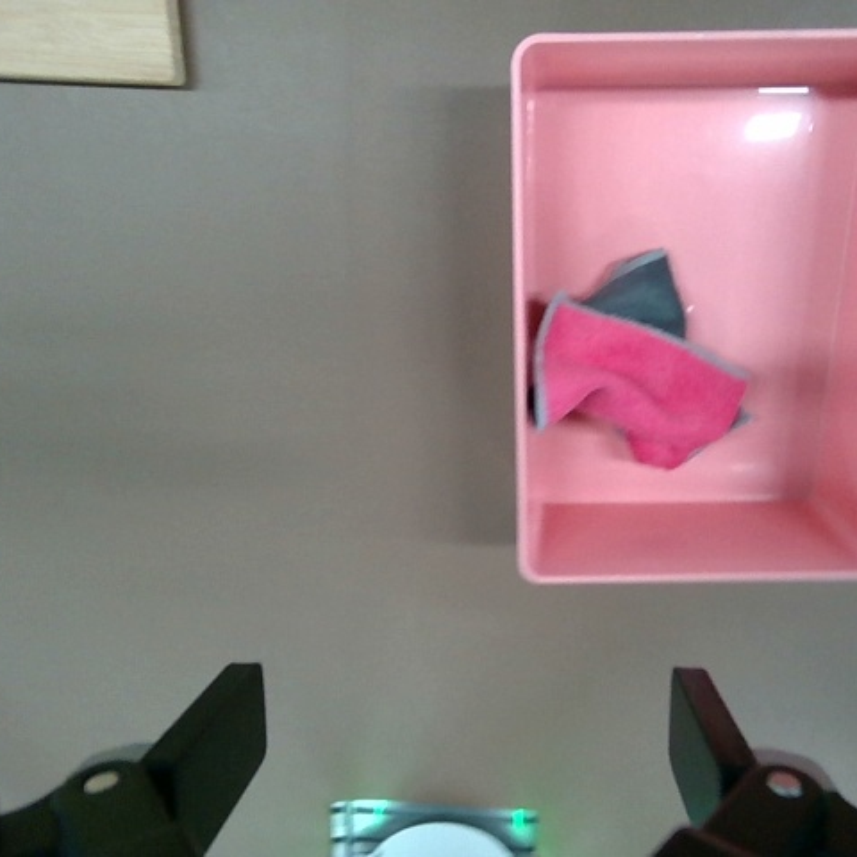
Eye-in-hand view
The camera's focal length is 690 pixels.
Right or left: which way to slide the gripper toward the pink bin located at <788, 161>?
right

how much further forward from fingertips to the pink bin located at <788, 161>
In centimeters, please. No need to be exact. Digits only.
32

